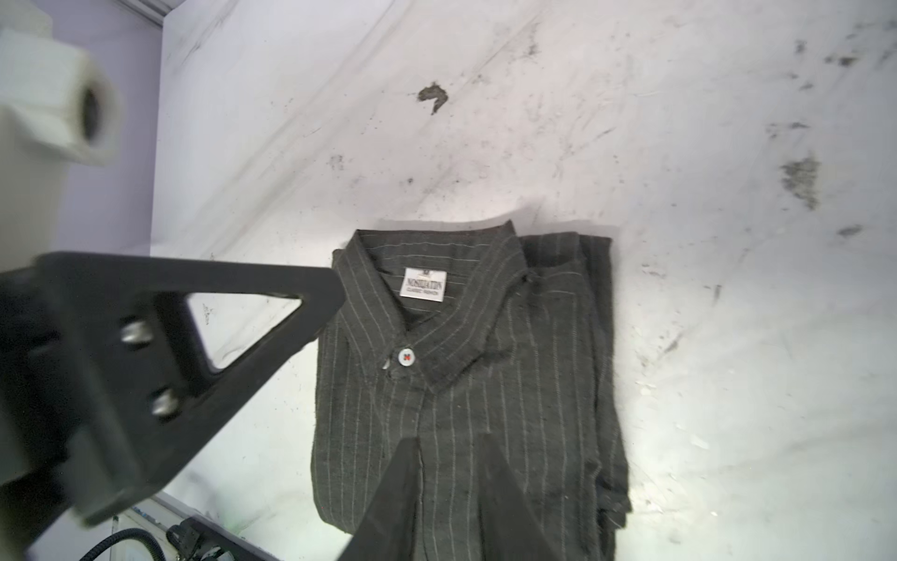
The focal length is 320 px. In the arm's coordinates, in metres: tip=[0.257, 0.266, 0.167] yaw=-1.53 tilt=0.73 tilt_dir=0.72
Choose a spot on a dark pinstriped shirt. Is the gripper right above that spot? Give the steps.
Dark pinstriped shirt: at (509, 372)
Going straight down, the gripper lands at: (533, 372)
Offset right in the picture ≈ -0.014 m
Offset up in the picture ≈ -0.001 m
Picture right, in the arm's axes = (cos(yaw), sin(yaw)) = (cos(-1.53), sin(-1.53)) = (0.041, -0.999)
Picture up, in the arm's axes = (-sin(yaw), cos(yaw)) = (0.999, 0.041)
Move = offset right × picture right + offset up × picture up = -0.014 × (0.041, -0.999) + (-0.001) × (0.999, 0.041) = (-0.002, 0.014) m
New position = tip + move = (0.257, 0.266) + (-0.002, 0.014) = (0.255, 0.280) m
Distance to move = √((-0.002)² + 0.014²) = 0.014 m
Lined up (within 0.02 m)? 0.014 < 0.02, so yes
